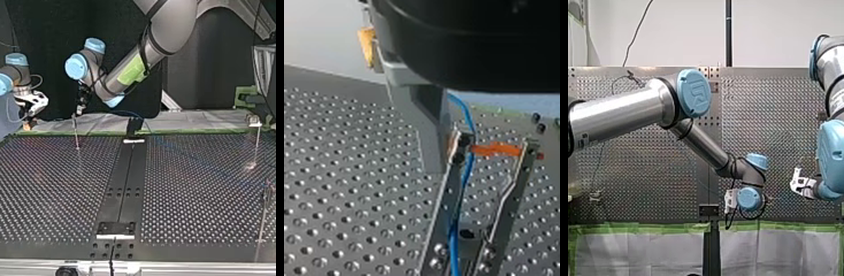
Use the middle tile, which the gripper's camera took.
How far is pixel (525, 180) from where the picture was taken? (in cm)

19.6 cm or so.

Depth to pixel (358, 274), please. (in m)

Roughly 0.361 m from the viewpoint.

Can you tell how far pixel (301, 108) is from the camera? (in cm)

Close to 56.7 cm.

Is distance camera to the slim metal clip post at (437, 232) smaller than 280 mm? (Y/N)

Y

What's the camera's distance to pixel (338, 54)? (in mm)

Around 1129 mm.

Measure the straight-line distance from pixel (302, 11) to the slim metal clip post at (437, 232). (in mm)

Looks like 957 mm.

